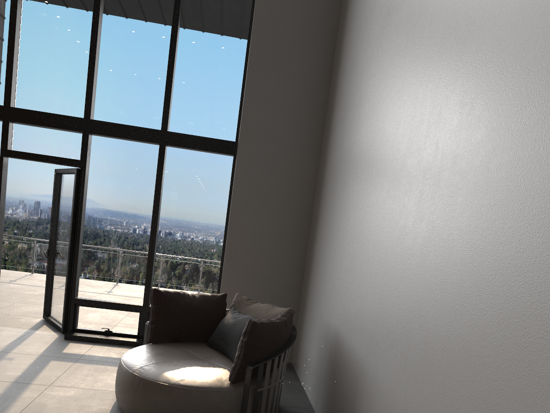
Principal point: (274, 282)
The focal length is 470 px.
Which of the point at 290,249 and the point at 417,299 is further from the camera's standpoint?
the point at 290,249

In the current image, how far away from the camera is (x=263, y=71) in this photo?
17.3 feet

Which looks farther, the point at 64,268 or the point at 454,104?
the point at 64,268

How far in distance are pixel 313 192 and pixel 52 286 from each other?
3.59 m

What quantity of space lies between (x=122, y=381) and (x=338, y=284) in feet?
6.18

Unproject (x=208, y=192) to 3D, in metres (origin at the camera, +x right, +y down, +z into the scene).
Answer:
(-0.80, -1.08, 5.63)

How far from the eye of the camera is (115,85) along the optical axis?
5379 millimetres

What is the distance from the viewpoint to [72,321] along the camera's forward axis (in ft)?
18.2

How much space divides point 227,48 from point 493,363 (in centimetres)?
502

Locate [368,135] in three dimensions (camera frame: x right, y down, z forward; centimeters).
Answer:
(71, -112, 358)

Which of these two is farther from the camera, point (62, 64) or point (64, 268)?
point (64, 268)

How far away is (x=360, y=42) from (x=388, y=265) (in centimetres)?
246

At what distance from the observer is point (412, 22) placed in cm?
291

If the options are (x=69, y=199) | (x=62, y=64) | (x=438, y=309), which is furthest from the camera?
(x=69, y=199)

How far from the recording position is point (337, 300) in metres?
3.90

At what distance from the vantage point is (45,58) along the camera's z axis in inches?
207

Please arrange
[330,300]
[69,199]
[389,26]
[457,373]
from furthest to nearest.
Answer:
[69,199], [330,300], [389,26], [457,373]

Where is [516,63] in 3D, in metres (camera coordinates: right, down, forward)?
(0.89, -0.81, 1.74)

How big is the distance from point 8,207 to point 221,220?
64.4ft

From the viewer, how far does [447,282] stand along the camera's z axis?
2062 millimetres

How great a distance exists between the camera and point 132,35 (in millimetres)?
5332

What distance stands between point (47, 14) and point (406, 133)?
15.1ft

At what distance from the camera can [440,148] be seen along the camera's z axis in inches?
90.3
